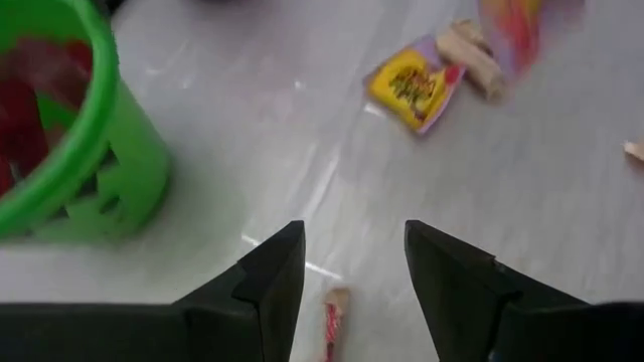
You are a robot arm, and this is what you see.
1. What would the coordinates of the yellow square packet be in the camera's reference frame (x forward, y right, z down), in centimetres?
(29.1, 7.9, -9.0)
